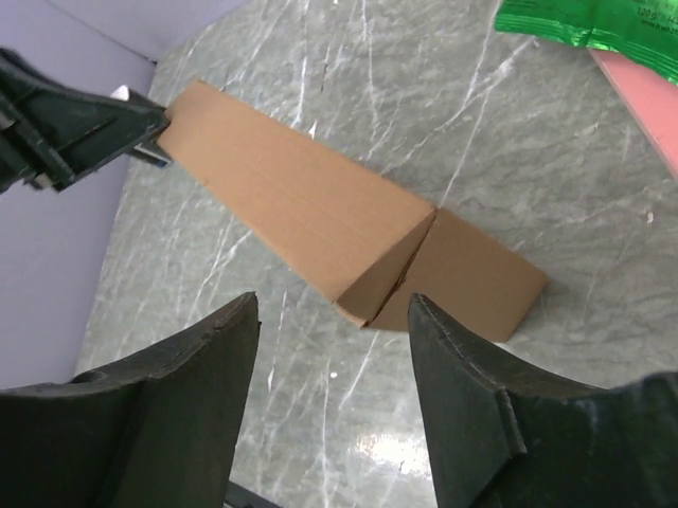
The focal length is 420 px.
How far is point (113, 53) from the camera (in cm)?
85.0
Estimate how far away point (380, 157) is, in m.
0.44
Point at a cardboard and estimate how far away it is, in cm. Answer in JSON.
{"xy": [368, 242], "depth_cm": 18.0}
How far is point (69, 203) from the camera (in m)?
0.77
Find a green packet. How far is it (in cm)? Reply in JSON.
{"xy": [639, 29], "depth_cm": 24.6}
